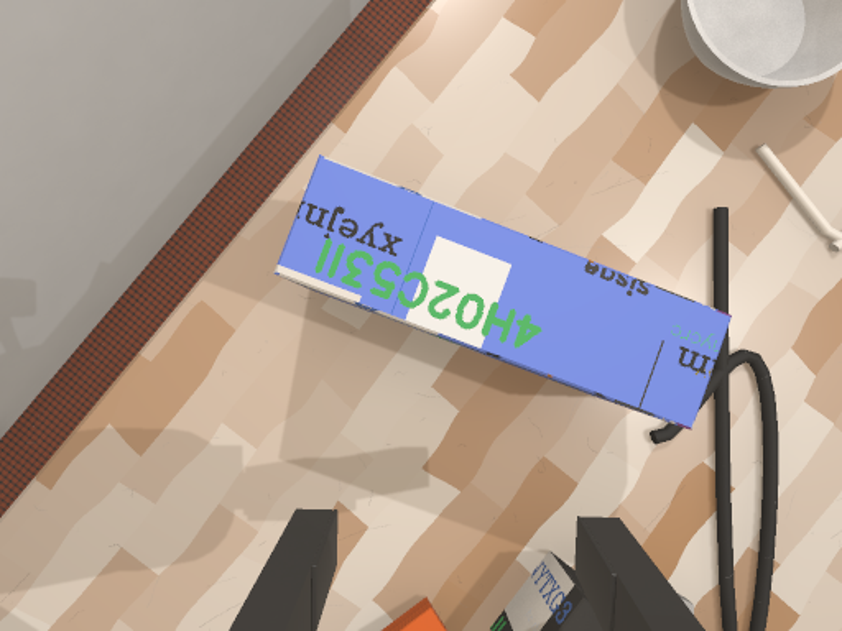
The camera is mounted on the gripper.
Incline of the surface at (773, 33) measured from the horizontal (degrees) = 0
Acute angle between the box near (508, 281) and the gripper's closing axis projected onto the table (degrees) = 19
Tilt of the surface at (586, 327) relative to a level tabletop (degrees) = 0
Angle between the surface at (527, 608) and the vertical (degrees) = 0
